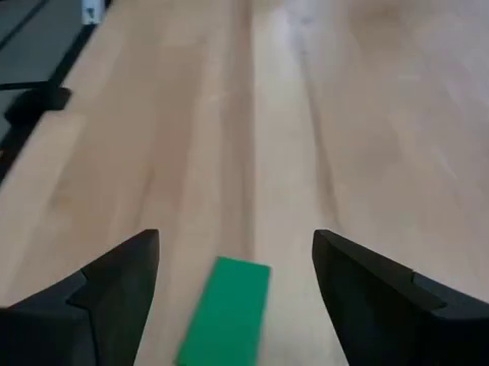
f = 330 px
the green block seen at (221, 340) alignment move from the gripper's centerline: Left by 0.3 cm; down by 5.5 cm.
the green block seen at (221, 340) camera distance: 13.9 cm.
